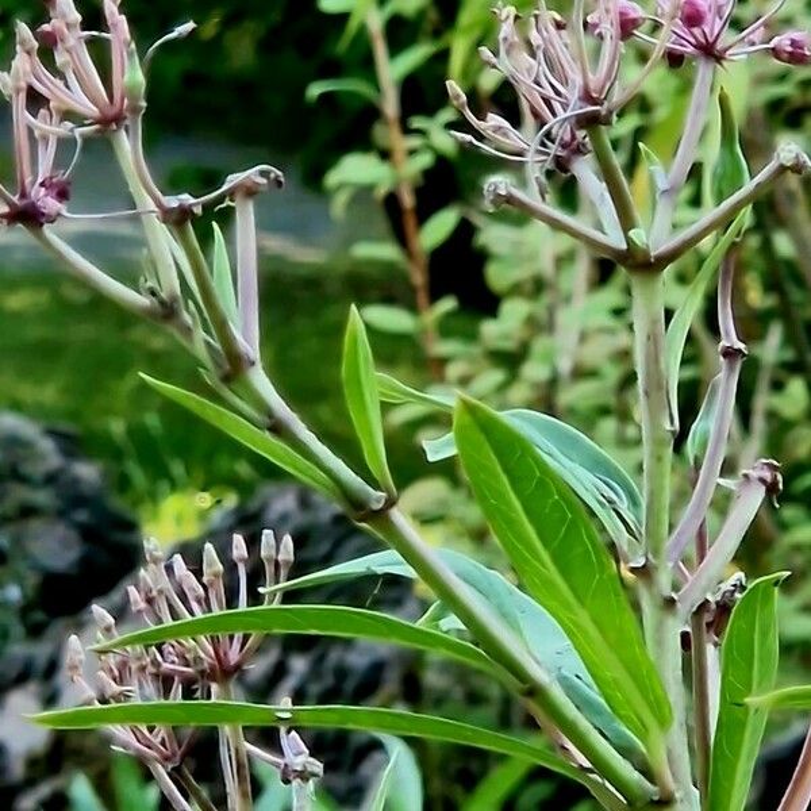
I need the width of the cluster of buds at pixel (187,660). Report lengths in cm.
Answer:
5.6
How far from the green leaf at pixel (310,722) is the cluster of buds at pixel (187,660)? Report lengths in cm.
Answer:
6.8
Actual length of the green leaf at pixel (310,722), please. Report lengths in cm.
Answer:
12.6
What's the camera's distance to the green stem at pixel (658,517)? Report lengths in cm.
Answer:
55.9
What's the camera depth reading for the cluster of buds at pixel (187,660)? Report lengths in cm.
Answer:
62.6
